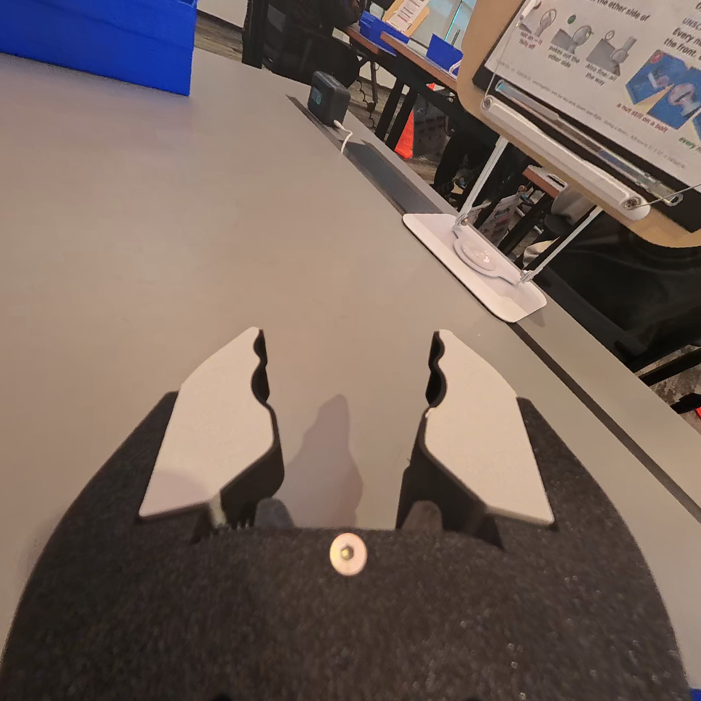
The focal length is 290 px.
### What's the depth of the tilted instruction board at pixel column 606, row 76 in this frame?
28.0 centimetres.

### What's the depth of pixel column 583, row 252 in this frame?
92.4 centimetres.

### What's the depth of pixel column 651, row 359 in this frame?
89.9 centimetres.

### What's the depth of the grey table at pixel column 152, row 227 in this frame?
24.4 centimetres.

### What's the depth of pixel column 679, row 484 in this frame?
31.1 centimetres.

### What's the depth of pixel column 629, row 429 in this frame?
33.6 centimetres.

